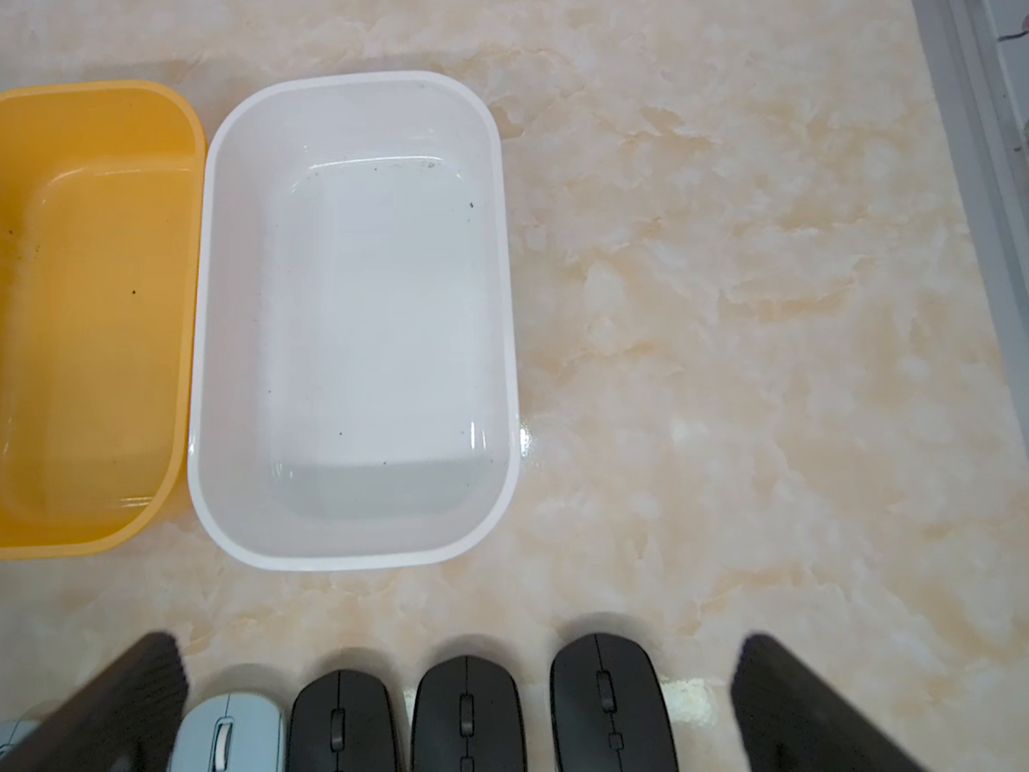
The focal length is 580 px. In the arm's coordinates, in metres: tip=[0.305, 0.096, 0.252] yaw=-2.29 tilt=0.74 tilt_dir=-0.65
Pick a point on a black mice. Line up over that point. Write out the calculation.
Black mice: pixel (468, 710)
Spot straight below the gripper: (486, 567)
Gap right in the image ≈ -0.010 m
Gap up in the image ≈ -0.062 m
Image right, in the arm's axes = (cos(yaw), sin(yaw)) = (cos(-2.29), sin(-2.29)) = (-0.659, -0.752)
Image up, in the arm's axes = (-sin(yaw), cos(yaw)) = (0.752, -0.659)
Move = gap right · image right + gap up · image up = -0.010 · (-0.659, -0.752) + (-0.062) · (0.752, -0.659) = (-0.040, 0.048) m
Goal = tip + move = (0.305, 0.096) + (-0.040, 0.048) = (0.265, 0.144) m
Distance to move = √((-0.040)² + 0.048²) = 0.062 m
Lined up already (within 0.02 m)? 0.062 ≥ 0.02, so no
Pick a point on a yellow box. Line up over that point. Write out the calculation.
Yellow box: pixel (35, 400)
Spot straight below the gripper: (486, 567)
Gap right in the image ≈ -0.280 m
Gap up in the image ≈ 0.088 m
Image right, in the arm's axes = (cos(yaw), sin(yaw)) = (cos(-2.29), sin(-2.29)) = (-0.659, -0.752)
Image up, in the arm's axes = (-sin(yaw), cos(yaw)) = (0.752, -0.659)
Move = gap right · image right + gap up · image up = -0.280 · (-0.659, -0.752) + 0.088 · (0.752, -0.659) = (0.251, 0.153) m
Goal = tip + move = (0.305, 0.096) + (0.251, 0.153) = (0.556, 0.249) m
Distance to move = √(0.251² + 0.153²) = 0.294 m
Lined up already (within 0.02 m)? 0.294 ≥ 0.02, so no
